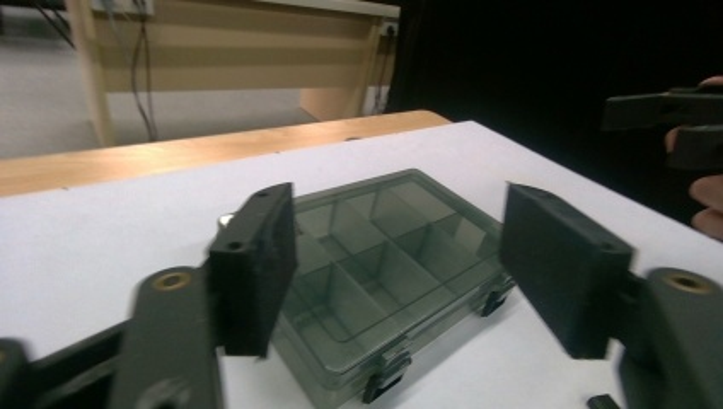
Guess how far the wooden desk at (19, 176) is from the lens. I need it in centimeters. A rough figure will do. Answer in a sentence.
It's 34 centimetres away.
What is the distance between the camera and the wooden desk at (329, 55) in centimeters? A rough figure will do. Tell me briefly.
Roughly 176 centimetres.
